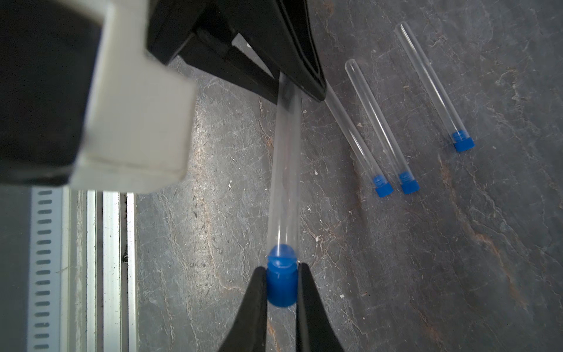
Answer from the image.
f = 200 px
the blue stopper near [410, 185] side relative to gripper (left/right) = right
the blue stopper near [410, 185] depth (from camera) (metres) = 0.220
